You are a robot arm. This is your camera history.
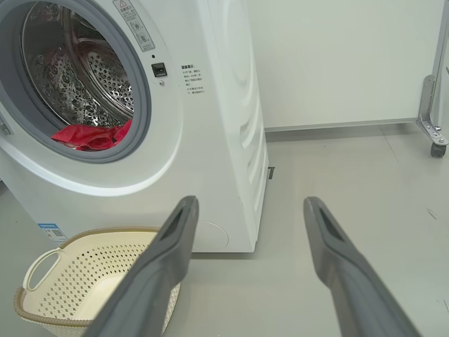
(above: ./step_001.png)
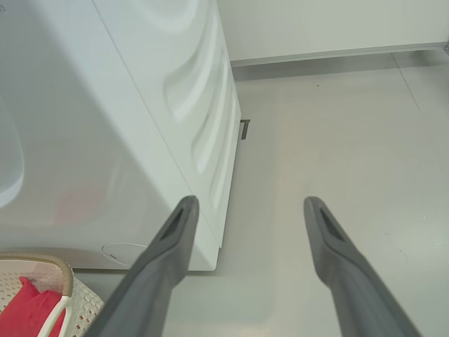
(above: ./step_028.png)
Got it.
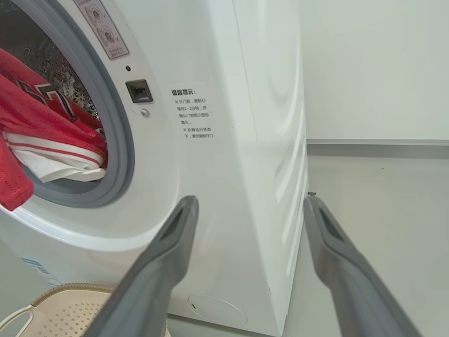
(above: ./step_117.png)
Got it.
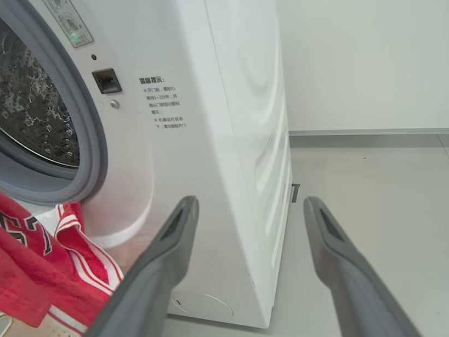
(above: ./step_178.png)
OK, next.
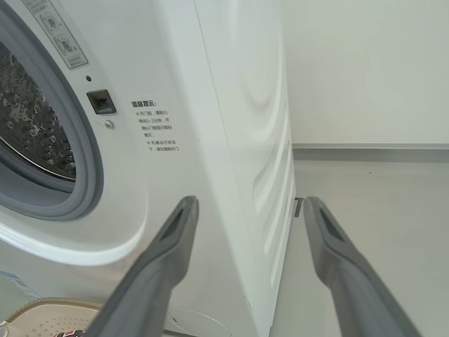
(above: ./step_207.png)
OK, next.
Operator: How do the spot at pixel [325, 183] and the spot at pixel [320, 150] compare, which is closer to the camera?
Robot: The spot at pixel [325, 183]
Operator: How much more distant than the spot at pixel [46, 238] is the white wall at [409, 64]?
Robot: About 24.1 centimeters
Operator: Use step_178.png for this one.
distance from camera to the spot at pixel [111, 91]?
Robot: About 26.8 centimeters
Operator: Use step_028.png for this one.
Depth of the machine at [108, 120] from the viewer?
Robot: About 22.8 centimeters
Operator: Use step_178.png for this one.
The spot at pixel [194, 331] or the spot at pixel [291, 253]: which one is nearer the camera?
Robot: The spot at pixel [194, 331]
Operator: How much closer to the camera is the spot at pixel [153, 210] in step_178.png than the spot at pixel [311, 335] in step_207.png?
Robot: 14.6 centimeters
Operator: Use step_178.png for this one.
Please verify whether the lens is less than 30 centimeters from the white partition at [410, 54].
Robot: No
